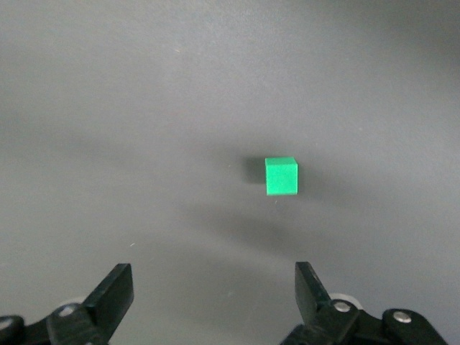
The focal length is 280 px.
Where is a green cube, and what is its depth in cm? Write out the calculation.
Pixel: (282, 172)
Edge pixels: (281, 158), (282, 194)
Apparent size = sqrt((282 - 281)**2 + (194 - 158)**2) = 36 px
Actual size ~ 4.3 cm
Depth = focal length * actual size / apparent size = 280 * 4.3 / 36 = 33.4 cm
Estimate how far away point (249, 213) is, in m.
0.364
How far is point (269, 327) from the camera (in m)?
0.420
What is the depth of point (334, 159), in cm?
33.7
